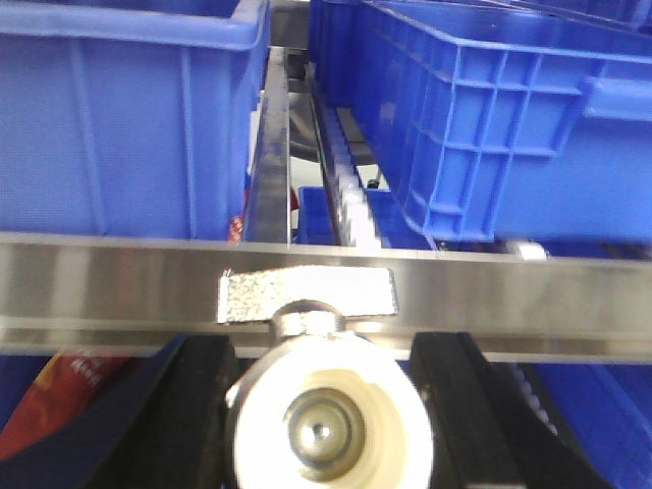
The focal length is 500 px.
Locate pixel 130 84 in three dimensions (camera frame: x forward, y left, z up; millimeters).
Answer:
(290, 107, 81)

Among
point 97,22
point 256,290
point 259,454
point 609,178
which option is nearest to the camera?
point 259,454

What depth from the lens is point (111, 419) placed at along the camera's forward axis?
0.251ft

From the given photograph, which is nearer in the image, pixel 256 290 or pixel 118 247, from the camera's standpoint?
pixel 256 290

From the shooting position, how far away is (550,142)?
37.6 cm

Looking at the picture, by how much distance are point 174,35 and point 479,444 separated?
0.260 metres

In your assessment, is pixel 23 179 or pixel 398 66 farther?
pixel 398 66

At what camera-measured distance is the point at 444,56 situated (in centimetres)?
36.3

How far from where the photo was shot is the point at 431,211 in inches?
15.49

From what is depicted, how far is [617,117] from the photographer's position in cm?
35.3

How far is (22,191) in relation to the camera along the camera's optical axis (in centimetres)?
31.8

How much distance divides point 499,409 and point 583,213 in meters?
0.381

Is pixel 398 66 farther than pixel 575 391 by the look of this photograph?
No

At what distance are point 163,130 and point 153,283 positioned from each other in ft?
0.359

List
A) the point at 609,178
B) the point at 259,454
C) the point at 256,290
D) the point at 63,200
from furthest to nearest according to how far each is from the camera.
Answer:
the point at 609,178
the point at 63,200
the point at 256,290
the point at 259,454

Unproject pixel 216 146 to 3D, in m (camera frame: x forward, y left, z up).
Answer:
(0.315, 0.063, 0.049)

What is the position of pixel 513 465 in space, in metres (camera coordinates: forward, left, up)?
(0.072, -0.028, -0.034)

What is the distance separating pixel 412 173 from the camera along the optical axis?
0.418 m

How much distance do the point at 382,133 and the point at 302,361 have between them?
1.549 ft

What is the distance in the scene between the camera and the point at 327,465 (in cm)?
8.8

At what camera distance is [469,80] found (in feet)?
1.147

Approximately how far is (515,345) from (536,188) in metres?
0.126

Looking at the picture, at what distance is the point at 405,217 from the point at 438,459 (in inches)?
13.83
